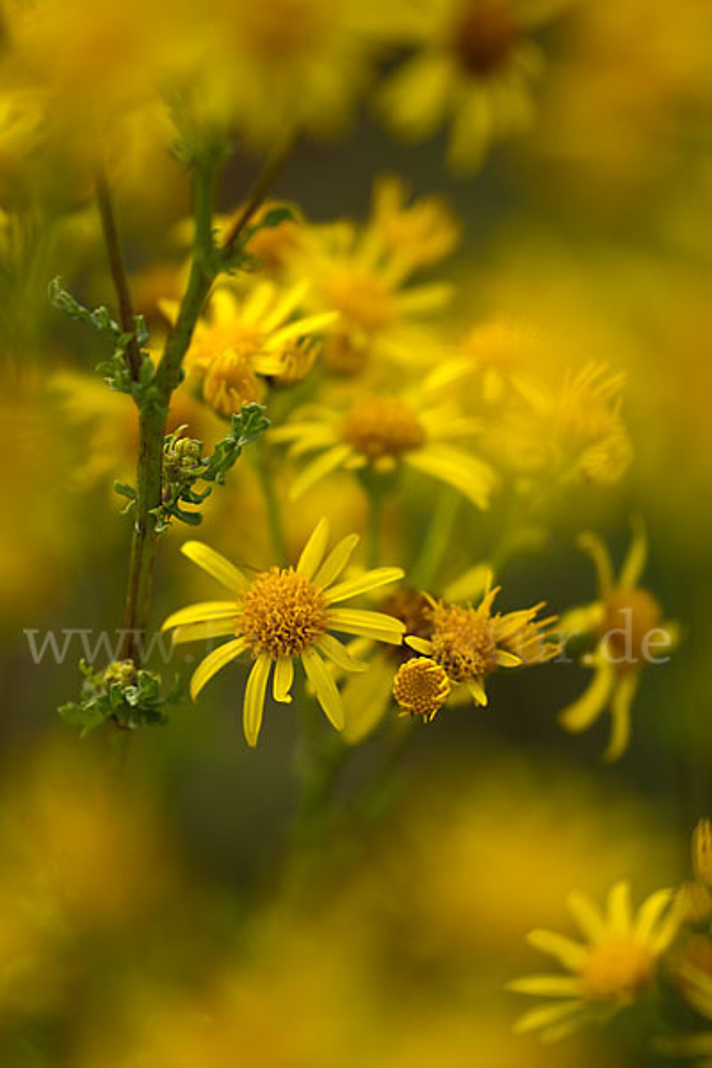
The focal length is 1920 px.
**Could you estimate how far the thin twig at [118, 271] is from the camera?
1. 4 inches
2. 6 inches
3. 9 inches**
2

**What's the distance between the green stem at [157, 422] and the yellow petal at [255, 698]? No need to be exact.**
1 inch

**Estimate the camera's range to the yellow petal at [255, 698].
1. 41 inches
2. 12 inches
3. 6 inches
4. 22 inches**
3

